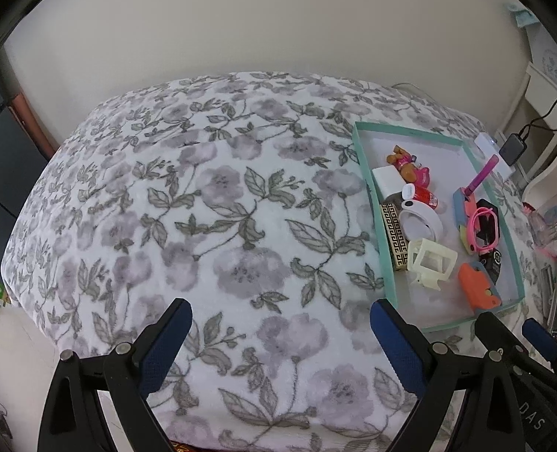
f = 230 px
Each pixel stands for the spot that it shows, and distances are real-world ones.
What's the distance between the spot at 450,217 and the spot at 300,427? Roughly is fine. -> 32 centimeters
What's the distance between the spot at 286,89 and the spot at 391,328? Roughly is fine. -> 48 centimeters
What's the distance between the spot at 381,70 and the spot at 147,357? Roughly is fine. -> 65 centimeters
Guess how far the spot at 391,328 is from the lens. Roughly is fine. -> 8 centimeters
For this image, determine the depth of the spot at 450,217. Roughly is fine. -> 25 centimeters
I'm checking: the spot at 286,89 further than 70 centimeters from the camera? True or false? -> False
